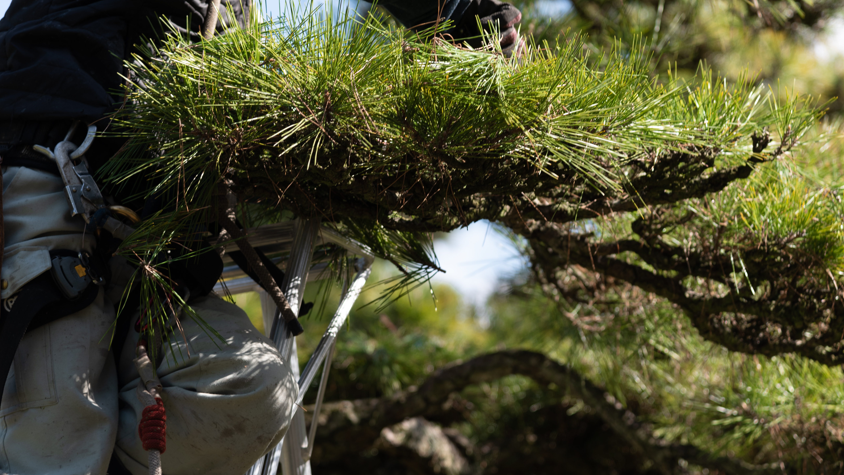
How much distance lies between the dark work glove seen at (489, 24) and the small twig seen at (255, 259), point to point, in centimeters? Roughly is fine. 47 cm
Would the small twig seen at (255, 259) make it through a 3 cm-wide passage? yes
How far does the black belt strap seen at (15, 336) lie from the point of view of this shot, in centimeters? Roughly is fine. 139 cm
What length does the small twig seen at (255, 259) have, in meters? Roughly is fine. 0.23 m
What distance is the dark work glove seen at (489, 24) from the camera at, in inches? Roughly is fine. 61 in
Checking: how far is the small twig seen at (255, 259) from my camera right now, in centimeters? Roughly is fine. 156 cm
